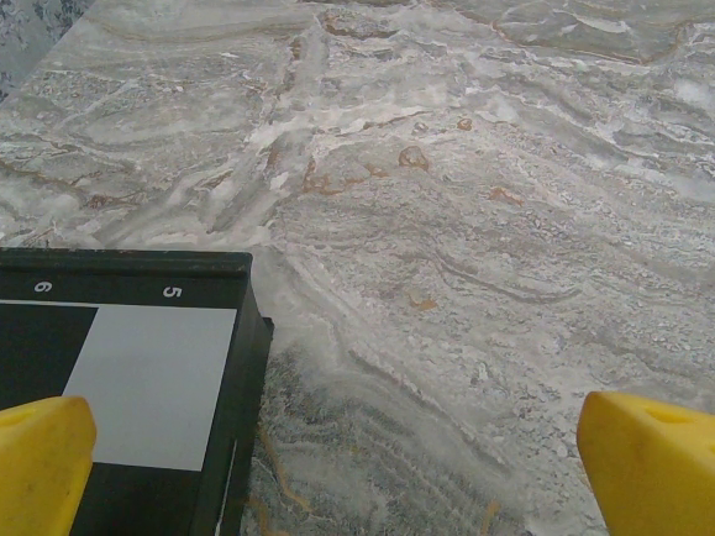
Let me know the depth of the black-and-white checkerboard at (85, 363).
Options: 124 mm | 271 mm | 183 mm | 401 mm
=> 124 mm
Figure out whether the black-and-white checkerboard at (85, 363) lies left or right of the hand.
Options: right | left
=> left
